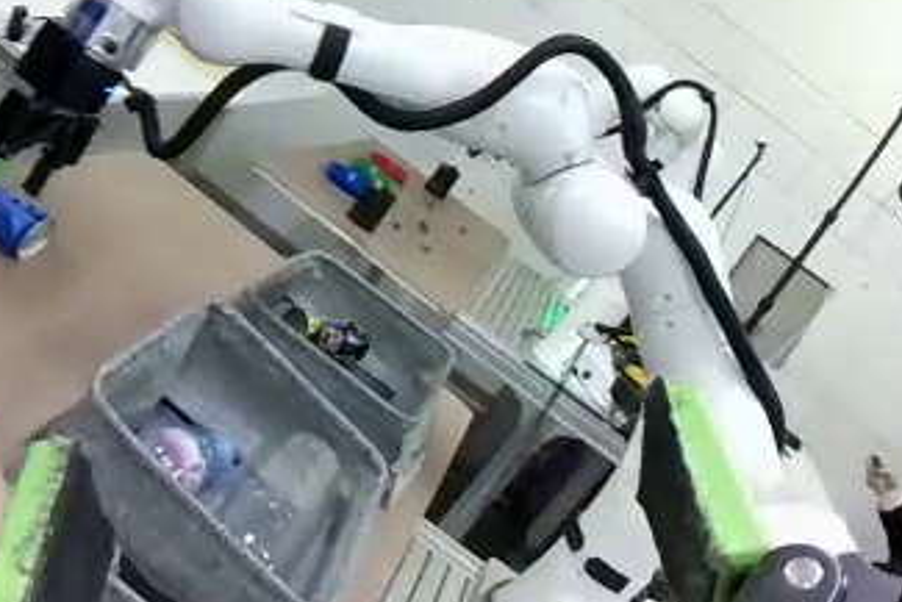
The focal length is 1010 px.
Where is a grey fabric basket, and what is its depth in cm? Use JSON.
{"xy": [212, 364], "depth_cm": 87.5}
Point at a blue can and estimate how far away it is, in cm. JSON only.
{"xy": [9, 215], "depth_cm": 93.0}
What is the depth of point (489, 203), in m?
3.410
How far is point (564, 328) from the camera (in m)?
2.172
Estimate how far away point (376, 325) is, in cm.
122.8
